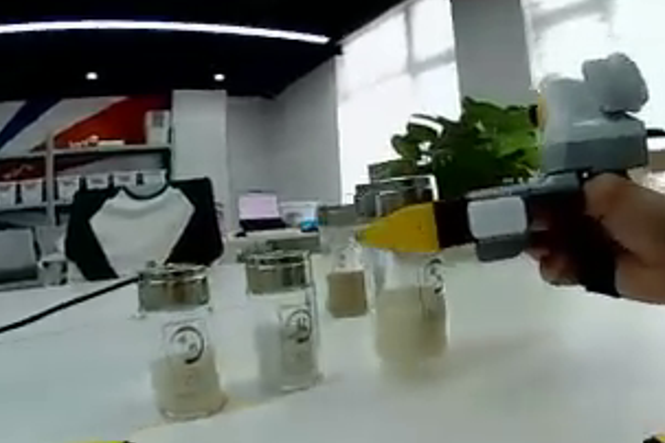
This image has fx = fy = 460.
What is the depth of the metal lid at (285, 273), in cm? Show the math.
True span ≈ 4.0 cm
Edges: (246, 273), (308, 273)
Apparent span = 308 - 246 = 62 px
Distance = focal length · true span / apparent span = 460 · 4.0 / 62 = 29.7 cm
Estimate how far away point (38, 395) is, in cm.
25.0
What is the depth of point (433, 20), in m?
3.360
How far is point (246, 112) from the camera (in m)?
5.372
